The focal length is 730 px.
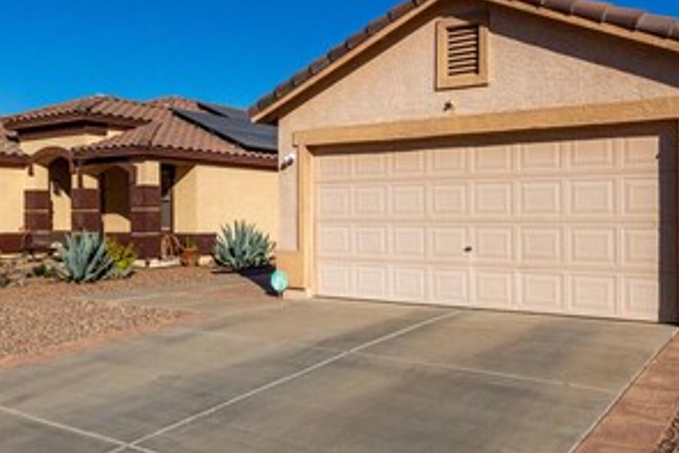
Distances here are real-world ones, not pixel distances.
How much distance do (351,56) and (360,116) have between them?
88cm

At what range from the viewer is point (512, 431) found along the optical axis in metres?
5.10

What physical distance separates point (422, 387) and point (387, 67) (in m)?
6.09

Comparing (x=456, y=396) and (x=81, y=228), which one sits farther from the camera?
(x=81, y=228)

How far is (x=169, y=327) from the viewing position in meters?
9.34

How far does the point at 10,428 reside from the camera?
559cm

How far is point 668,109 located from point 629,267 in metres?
1.97

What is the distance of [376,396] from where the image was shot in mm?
6046

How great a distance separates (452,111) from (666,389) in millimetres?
5375

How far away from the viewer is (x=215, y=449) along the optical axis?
500 centimetres

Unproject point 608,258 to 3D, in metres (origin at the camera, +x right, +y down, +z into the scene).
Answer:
(3.44, 0.42, 9.20)

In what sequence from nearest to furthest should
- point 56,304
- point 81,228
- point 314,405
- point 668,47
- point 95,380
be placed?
point 314,405, point 95,380, point 668,47, point 56,304, point 81,228

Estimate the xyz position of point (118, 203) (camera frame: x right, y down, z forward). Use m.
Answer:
(-6.27, -0.62, 21.32)

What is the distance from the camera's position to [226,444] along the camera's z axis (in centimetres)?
508

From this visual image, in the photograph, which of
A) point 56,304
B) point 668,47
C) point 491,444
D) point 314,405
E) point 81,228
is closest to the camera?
point 491,444

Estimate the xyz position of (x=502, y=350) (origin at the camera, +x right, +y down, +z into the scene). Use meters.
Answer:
(1.71, 1.30, 7.51)

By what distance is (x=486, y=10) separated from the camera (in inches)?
400

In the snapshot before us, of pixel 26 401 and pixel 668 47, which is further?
pixel 668 47

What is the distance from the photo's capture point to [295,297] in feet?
38.8

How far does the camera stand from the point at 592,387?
20.0 ft

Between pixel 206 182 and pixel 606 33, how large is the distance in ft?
40.1

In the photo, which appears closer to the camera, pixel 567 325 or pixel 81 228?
pixel 567 325

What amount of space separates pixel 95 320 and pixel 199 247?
900cm
